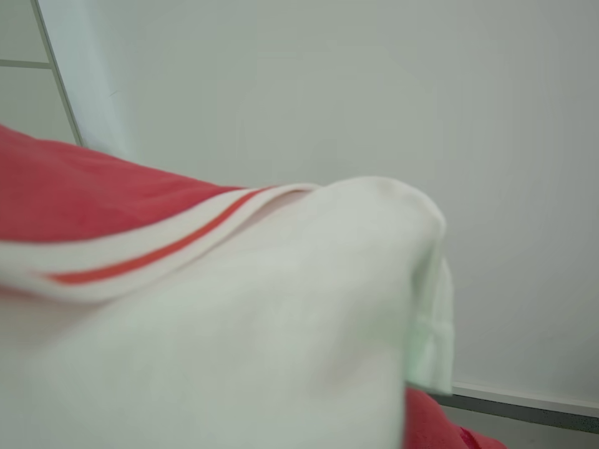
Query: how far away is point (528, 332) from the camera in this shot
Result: 54.7 cm.
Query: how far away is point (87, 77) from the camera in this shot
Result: 71.6 cm.
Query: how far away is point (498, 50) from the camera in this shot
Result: 45.3 cm.
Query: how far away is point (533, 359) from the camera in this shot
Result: 55.6 cm.
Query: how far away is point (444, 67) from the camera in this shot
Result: 49.1 cm.
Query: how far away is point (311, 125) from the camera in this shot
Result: 62.5 cm.
